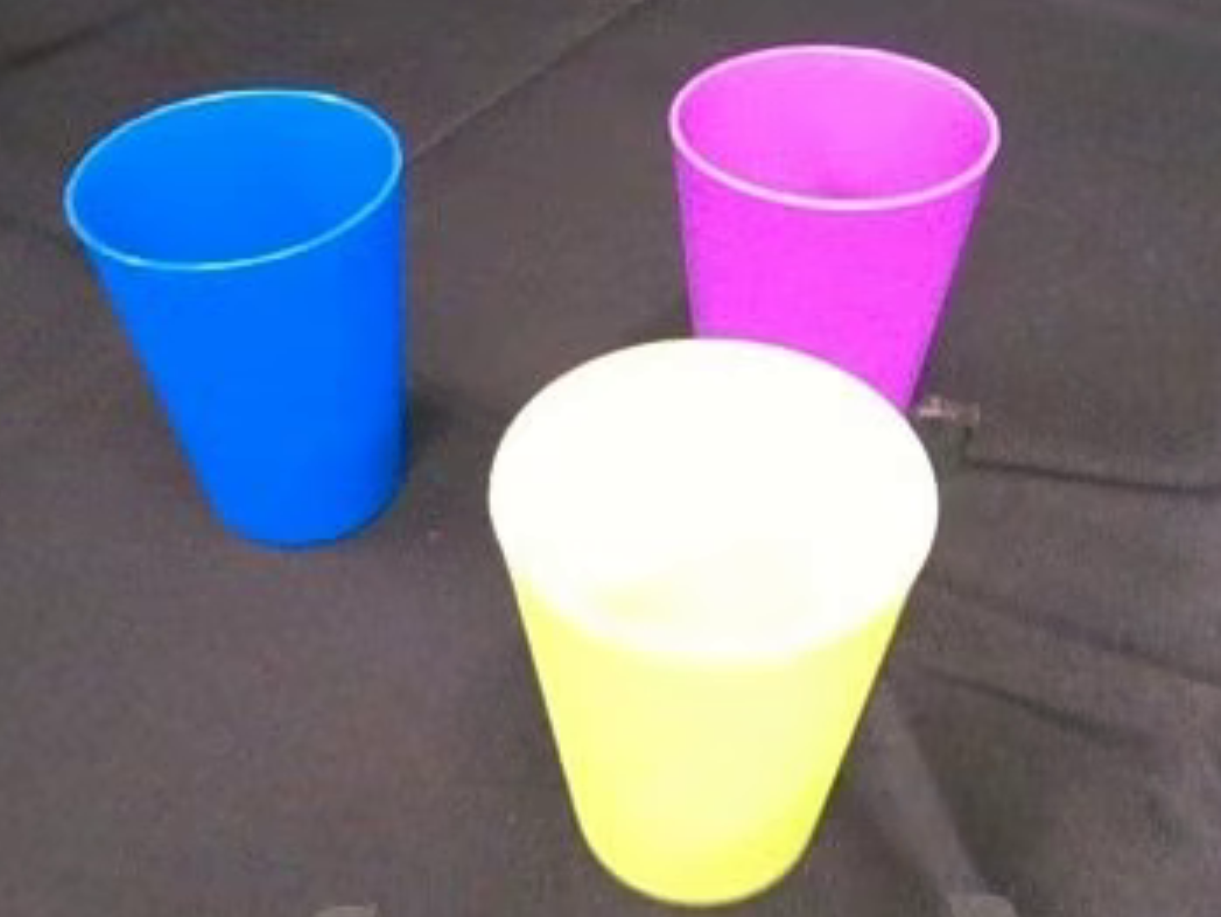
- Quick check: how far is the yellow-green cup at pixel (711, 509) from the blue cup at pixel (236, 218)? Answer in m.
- 0.134 meters.
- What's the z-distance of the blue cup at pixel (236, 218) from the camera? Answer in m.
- 0.298 meters.
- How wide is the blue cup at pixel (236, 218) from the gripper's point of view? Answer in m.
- 0.054 meters.
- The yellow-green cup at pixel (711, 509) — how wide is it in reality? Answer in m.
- 0.057 meters.
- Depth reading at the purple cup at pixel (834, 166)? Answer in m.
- 0.304 meters.
